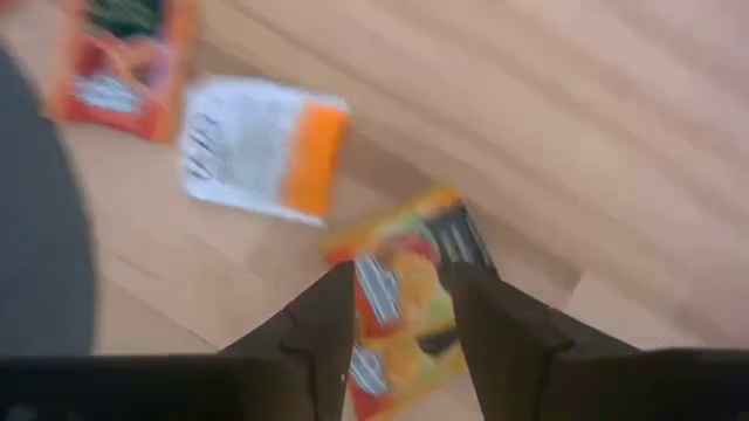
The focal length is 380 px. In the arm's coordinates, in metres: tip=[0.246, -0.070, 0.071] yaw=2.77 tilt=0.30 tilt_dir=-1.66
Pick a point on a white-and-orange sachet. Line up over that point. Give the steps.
White-and-orange sachet: at (263, 147)
Where the gripper would land: (406, 239)
Offset right in the picture ≈ -0.071 m
Offset up in the picture ≈ 0.045 m
Picture right, in the arm's axes = (cos(yaw), sin(yaw)) = (cos(2.77), sin(2.77)) = (-0.932, 0.363)
Picture up, in the arm's axes = (-sin(yaw), cos(yaw)) = (-0.363, -0.932)
Move = offset right × picture right + offset up × picture up = -0.071 × (-0.932, 0.363) + 0.045 × (-0.363, -0.932) = (0.050, -0.068) m
New position = tip + move = (0.246, -0.070) + (0.050, -0.068) = (0.296, -0.138) m
Distance to move = √(0.050² + (-0.068)²) = 0.084 m
Lined up to begin with (within 0.02 m)? 0.084 ≥ 0.02, so no
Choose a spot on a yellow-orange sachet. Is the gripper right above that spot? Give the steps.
Yellow-orange sachet: at (409, 291)
Where the gripper would land: (406, 239)
Offset right in the picture ≈ 0.002 m
Offset up in the picture ≈ -0.025 m
Picture right, in the arm's axes = (cos(yaw), sin(yaw)) = (cos(2.77), sin(2.77)) = (-0.932, 0.363)
Picture up, in the arm's axes = (-sin(yaw), cos(yaw)) = (-0.363, -0.932)
Move = offset right × picture right + offset up × picture up = 0.002 × (-0.932, 0.363) + (-0.025) × (-0.363, -0.932) = (0.007, 0.024) m
New position = tip + move = (0.246, -0.070) + (0.007, 0.024) = (0.253, -0.046) m
Distance to move = √(0.007² + 0.024²) = 0.025 m
Lined up (within 0.02 m)? 0.025 ≥ 0.02, so no
